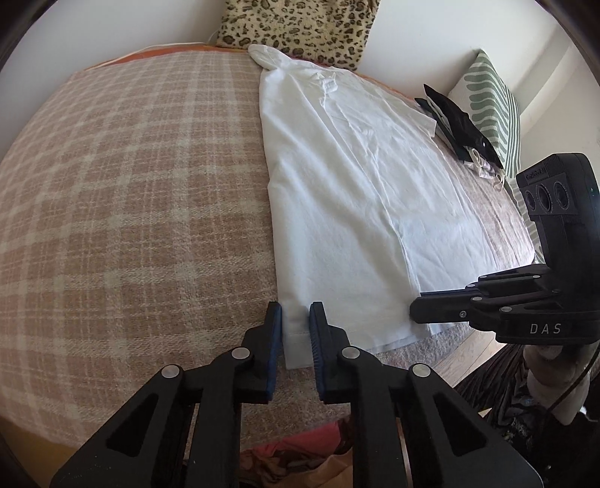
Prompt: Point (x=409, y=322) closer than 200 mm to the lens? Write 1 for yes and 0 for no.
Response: 1

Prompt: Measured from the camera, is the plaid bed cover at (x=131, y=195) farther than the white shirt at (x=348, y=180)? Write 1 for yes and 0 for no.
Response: 0

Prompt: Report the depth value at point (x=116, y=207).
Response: 122 mm

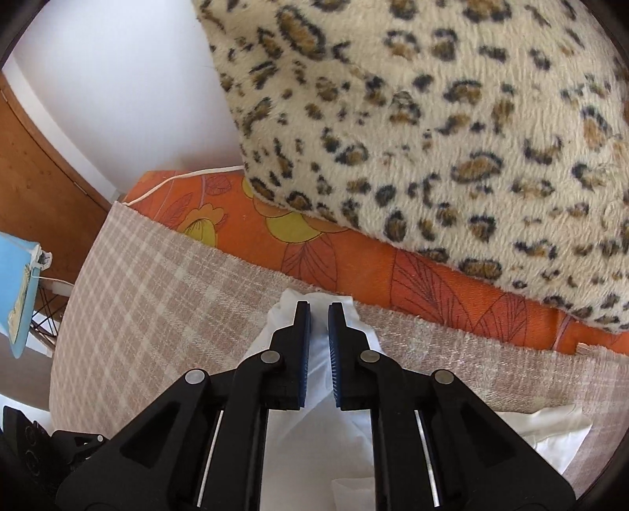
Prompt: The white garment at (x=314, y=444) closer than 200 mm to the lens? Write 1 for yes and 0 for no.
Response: 1

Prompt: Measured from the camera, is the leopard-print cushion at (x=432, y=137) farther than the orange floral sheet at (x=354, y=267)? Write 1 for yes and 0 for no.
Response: 0

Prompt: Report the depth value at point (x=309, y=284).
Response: 160 mm

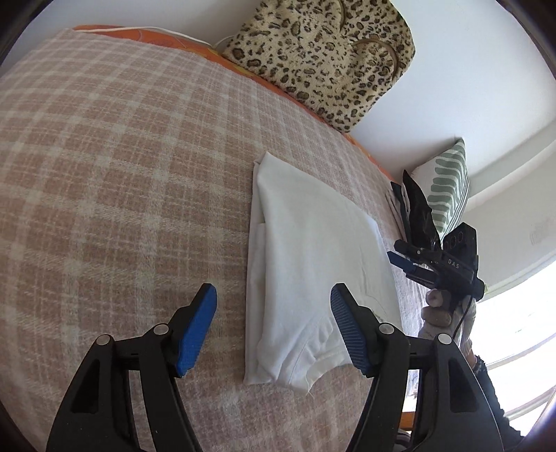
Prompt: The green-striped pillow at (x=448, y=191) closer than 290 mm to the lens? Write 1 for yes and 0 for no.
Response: 0

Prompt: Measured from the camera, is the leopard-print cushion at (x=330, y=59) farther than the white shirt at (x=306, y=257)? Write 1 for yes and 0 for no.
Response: 1

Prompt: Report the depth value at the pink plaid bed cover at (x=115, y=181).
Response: 114 mm

